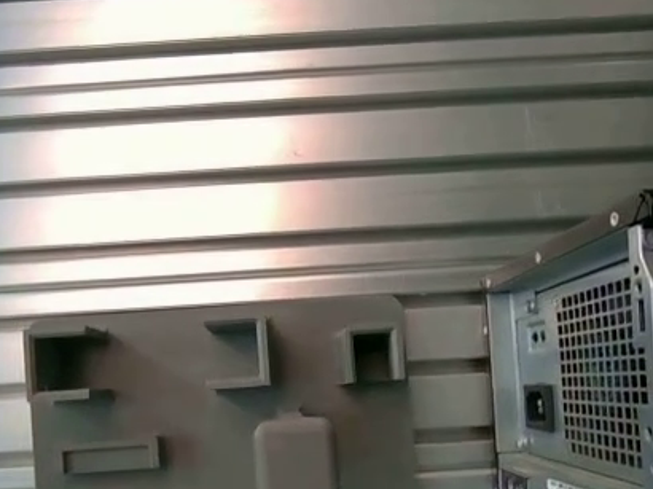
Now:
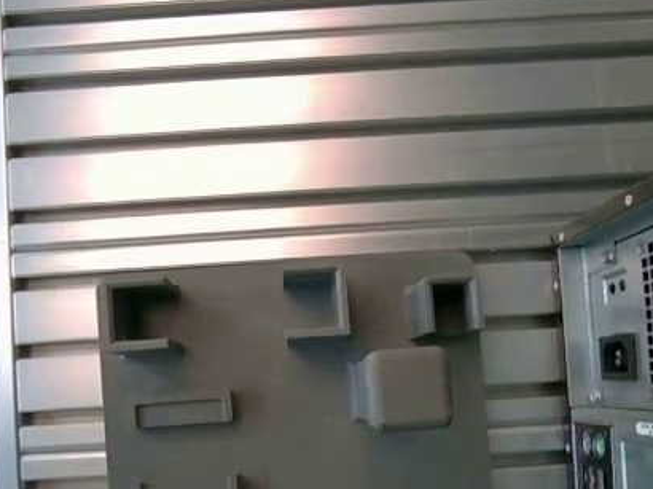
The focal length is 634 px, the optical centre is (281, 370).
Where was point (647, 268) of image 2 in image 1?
[561, 322]
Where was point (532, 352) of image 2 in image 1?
[464, 396]
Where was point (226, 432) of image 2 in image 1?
[155, 478]
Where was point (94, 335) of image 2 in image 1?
[24, 381]
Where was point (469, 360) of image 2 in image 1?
[395, 407]
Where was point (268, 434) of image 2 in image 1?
[196, 479]
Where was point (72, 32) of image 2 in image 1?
[4, 76]
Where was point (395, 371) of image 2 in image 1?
[281, 445]
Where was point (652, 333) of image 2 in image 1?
[565, 388]
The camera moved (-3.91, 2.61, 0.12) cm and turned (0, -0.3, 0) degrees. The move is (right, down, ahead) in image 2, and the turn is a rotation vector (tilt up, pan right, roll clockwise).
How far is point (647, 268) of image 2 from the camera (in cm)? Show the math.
Same point in image 1: (561, 322)
Lens distortion: small
With the camera's turn undone = (561, 322) rotated by (0, 0.3, 0) degrees = (565, 322)
Disparity in x = 565 − 647 = -82 px
Pixels from centre = 565 − 281 = 284 px
Depth = (focal length × move right − pixels from centre × move ahead) / disparity = (634 × (-3.91) − 284 × 0.12) / (-82) = (-2478.94 − 34.08) / (-82) = -2513.02 / (-82) = 30.6 cm
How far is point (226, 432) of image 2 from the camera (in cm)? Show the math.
Same point in image 1: (155, 478)
Lens distortion: small
With the camera's turn undone = (155, 478) rotated by (0, 0.3, 0) degrees = (158, 478)
Disparity in x = 158 − 226 = -68 px
Pixels from centre = 158 − 281 = -123 px
Depth = (focal length × move right − pixels from centre × move ahead) / disparity = (634 × (-3.91) − (-123) × 0.12) / (-68) = (-2478.94 − (-14.76)) / (-68) = -2464.18 / (-68) = 36.2 cm
